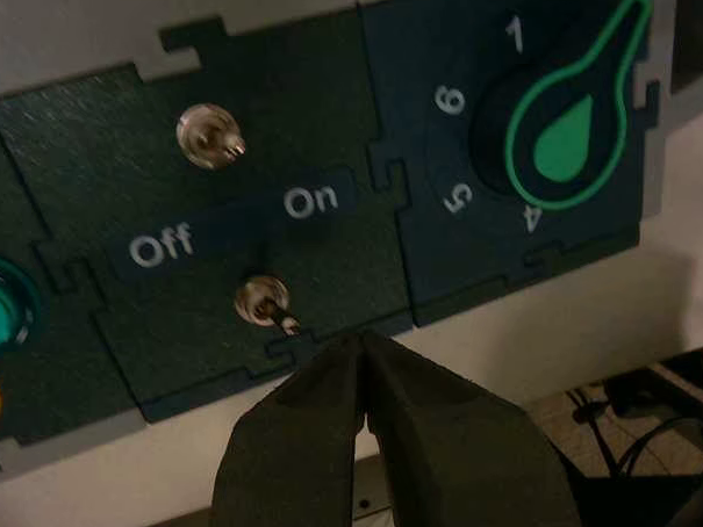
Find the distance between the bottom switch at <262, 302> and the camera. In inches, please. The camera is 6.3 inches from the bottom switch at <262, 302>.
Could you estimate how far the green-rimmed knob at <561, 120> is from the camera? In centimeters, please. The green-rimmed knob at <561, 120> sits about 15.0 centimeters away.
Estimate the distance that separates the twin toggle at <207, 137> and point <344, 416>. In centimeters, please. Close to 8.9 centimeters.
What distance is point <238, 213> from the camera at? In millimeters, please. Depth: 150 millimeters.
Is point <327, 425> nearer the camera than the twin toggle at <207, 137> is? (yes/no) yes
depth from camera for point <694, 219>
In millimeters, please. 339 millimeters, roughly.
